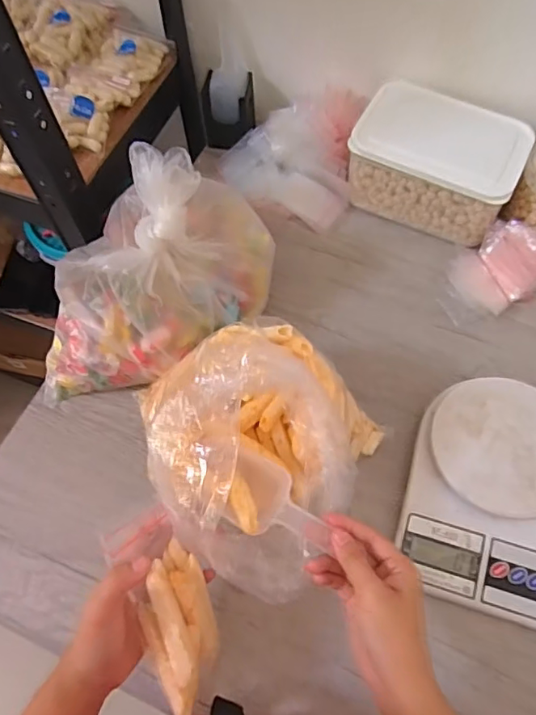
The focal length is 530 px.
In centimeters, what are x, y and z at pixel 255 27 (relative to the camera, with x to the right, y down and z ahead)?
(-1.6, -41.6, 67.6)

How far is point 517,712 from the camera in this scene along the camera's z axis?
41.3cm

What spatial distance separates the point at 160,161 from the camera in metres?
0.448

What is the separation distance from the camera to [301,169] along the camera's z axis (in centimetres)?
68.0

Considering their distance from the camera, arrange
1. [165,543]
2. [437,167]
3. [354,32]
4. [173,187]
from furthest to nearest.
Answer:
[354,32], [437,167], [173,187], [165,543]

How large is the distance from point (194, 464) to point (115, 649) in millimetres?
134

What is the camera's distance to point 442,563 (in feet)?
1.505

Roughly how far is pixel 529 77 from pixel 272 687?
0.664m

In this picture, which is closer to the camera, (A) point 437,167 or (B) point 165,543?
(B) point 165,543

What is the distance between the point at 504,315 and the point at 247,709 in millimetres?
467

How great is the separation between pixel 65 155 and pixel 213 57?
0.938 feet

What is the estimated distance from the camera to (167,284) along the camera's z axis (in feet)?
1.634

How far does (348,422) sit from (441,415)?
0.317 ft

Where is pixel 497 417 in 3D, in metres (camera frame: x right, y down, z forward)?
(0.215, 0.056, 0.492)

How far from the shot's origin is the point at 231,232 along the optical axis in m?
0.567

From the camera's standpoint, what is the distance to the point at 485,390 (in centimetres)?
50.3

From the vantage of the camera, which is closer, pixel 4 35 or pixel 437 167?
pixel 4 35

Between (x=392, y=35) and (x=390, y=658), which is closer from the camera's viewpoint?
(x=390, y=658)

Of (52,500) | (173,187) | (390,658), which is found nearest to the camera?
(390,658)

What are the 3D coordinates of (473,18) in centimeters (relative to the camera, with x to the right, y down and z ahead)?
(22.5, -37.1, 58.6)

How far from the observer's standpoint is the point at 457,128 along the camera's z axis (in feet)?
1.953

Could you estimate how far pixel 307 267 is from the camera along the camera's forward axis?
63.3 cm

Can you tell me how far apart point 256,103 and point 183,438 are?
1.835ft
